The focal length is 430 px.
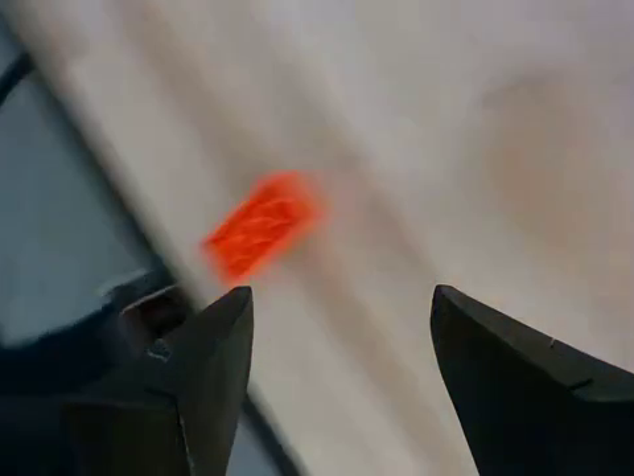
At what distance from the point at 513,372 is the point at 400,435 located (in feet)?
0.624

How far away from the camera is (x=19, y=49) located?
0.969ft

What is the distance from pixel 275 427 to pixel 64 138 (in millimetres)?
242

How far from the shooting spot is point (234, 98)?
9.49 inches

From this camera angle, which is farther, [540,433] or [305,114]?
[305,114]

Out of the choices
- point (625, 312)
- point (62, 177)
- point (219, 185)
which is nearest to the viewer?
point (625, 312)

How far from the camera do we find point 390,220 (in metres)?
0.221

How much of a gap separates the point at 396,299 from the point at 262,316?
0.083 m

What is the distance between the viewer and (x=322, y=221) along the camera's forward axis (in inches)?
9.24

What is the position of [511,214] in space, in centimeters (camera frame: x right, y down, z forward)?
(9.1, -1.1, 20.1)

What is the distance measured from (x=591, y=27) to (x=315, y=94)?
0.125 metres

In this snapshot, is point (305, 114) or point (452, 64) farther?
point (305, 114)

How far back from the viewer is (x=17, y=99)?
0.304 meters

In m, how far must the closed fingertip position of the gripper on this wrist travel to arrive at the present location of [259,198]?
0.127

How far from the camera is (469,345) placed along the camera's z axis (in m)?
0.087

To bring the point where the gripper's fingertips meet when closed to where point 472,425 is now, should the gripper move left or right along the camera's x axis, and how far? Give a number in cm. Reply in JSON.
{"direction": "right", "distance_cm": 2.3}

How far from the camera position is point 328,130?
22.5cm

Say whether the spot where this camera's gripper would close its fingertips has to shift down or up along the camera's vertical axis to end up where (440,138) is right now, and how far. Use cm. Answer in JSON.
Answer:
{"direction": "up", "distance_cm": 6.6}

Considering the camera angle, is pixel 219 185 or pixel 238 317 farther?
pixel 219 185

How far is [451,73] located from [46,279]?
0.316 m

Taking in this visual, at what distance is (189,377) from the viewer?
2.45 inches

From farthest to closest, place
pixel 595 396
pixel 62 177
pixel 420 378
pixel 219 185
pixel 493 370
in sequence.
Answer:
pixel 62 177 > pixel 219 185 > pixel 420 378 > pixel 493 370 > pixel 595 396

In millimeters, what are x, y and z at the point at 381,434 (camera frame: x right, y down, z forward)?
(36, 112, 245)

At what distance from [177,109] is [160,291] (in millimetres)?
110

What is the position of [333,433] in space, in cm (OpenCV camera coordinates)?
(1.0, 11.6, 25.6)

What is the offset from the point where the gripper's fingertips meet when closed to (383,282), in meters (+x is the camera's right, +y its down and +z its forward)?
(0.026, 0.006, 0.119)

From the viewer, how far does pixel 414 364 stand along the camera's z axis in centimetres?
23.0
